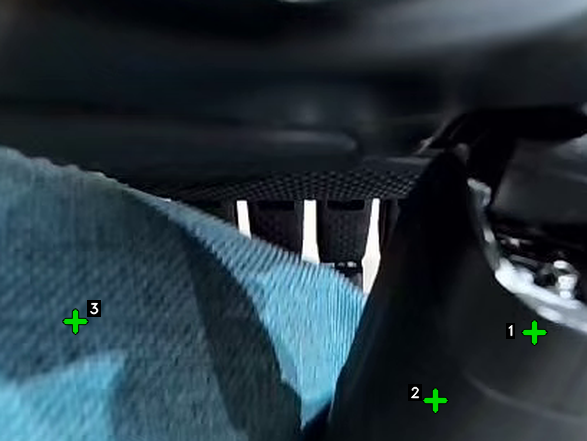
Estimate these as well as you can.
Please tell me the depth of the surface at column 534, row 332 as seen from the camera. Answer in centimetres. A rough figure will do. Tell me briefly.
Maybe 5 centimeters.
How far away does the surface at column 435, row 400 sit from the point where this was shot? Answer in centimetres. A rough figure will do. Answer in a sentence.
That's 7 centimeters.
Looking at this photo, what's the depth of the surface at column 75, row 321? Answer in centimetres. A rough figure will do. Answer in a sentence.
That's 8 centimeters.
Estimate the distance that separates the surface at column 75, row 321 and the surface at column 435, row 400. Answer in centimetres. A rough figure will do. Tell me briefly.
Around 7 centimeters.
